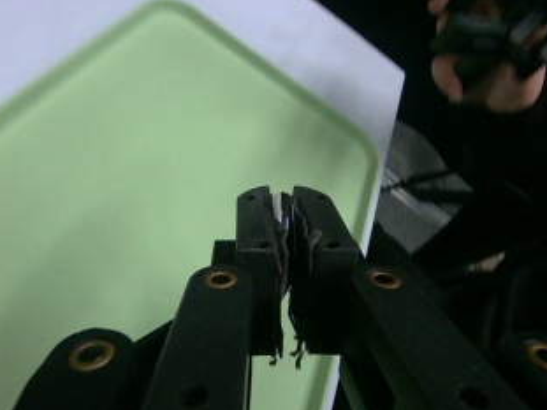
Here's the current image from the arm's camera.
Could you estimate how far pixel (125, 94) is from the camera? 0.286 metres
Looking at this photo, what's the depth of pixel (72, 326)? 0.196 metres
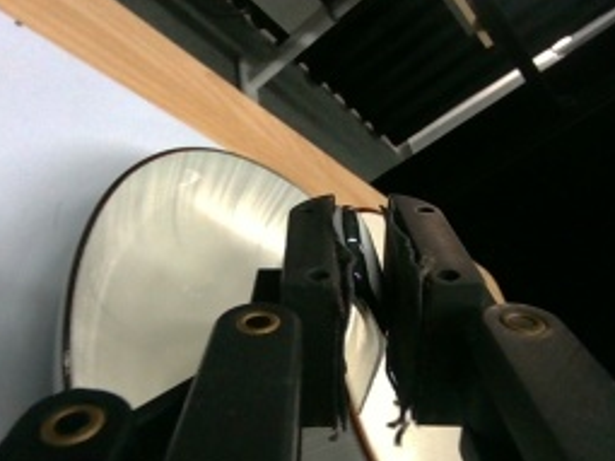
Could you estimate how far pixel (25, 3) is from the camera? 0.232 metres
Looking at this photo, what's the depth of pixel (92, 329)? 0.142 metres
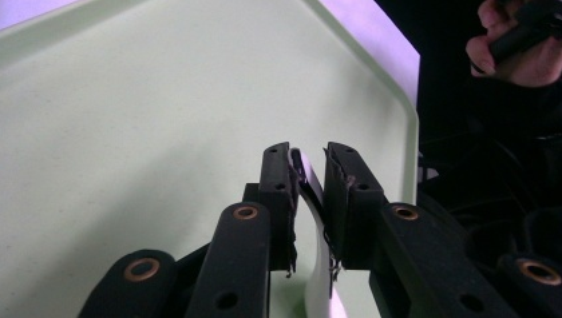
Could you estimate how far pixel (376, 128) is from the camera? 0.297 metres
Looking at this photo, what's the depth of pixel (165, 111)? 0.161 metres
